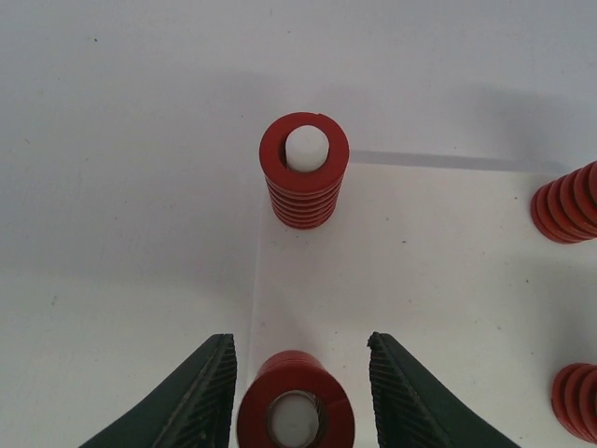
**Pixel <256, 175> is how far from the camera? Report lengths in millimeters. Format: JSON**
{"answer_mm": 185}

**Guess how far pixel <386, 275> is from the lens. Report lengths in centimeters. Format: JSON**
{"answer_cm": 16.2}

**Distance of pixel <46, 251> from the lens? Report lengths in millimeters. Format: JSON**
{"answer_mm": 177}

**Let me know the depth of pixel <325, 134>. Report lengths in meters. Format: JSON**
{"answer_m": 0.116}

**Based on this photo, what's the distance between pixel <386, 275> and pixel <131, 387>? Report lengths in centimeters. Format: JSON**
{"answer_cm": 12.4}

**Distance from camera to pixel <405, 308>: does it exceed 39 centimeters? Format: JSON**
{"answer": false}

